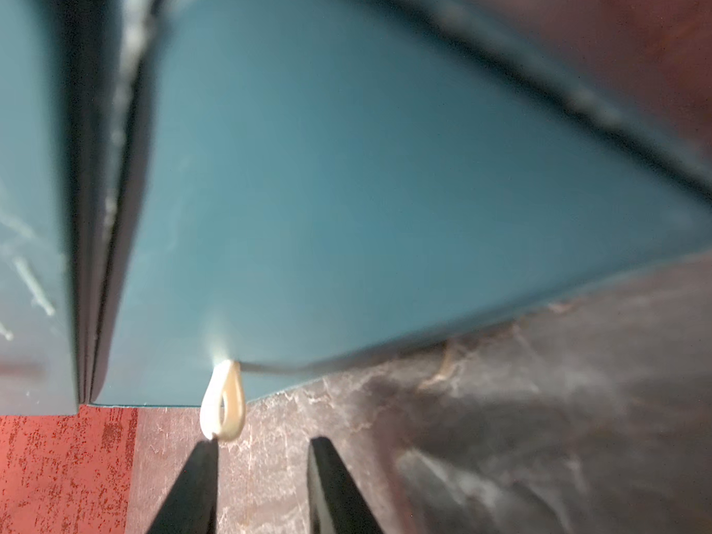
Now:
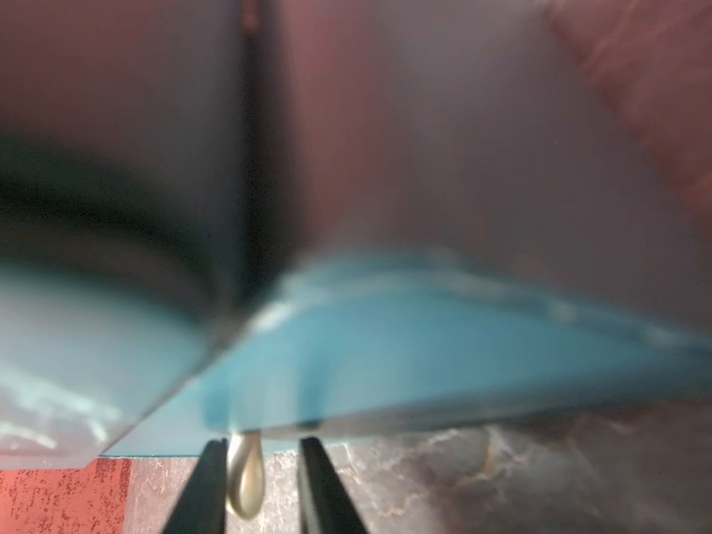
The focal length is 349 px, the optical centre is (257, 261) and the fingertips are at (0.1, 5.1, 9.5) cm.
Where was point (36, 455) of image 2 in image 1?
[12, 375]
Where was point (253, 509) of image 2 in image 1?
[233, 429]
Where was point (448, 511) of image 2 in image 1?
[410, 415]
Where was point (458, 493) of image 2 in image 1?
[418, 397]
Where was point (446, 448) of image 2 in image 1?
[409, 359]
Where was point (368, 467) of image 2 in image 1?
[342, 390]
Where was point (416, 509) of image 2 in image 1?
[382, 420]
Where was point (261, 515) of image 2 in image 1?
[248, 453]
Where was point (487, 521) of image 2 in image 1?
[443, 416]
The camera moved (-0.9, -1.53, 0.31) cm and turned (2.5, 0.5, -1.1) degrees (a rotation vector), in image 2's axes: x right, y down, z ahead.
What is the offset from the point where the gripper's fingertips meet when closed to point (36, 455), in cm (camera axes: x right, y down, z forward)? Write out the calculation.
Match in image 1: (12, 375)
Lens distortion: small, but non-square pixels can throw off triangulation
Depth ≈ 9.8 cm
Right of the camera ≈ -6.2 cm
Down from the camera ≈ 5.1 cm
From the fingertips = (right, down, depth) − fingertips = (-6.2, 5.1, 9.8) − (0.1, 5.1, 9.5) = (-6.3, 0.0, 0.3) cm
Between the fingers? no
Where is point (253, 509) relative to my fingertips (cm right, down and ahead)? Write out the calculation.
Match in image 1: (233, 429)
Lens distortion: small
Corrected for the turn = (233, 429) rotated by (-2.5, -0.5, 1.1) degrees = (226, 448)
Shift in y = 448 − 509 = -61 px
Pixels from centre = 448 − 261 = 187 px
Depth = (focal length × move down − pixels from centre × move ahead) ÷ shift = (349 × (-1.53) − 187 × 0.31) ÷ (-61) = (-533.97 − 57.97) ÷ (-61) = -591.94 ÷ (-61) = 9.7 cm
Right of the camera ≈ -0.1 cm
Down from the camera ≈ 6.4 cm
From the fingertips = (right, down, depth) − fingertips = (-0.1, 6.4, 9.7) − (0.1, 5.1, 9.5) = (-0.2, 1.3, 0.2) cm
Between the fingers? maybe
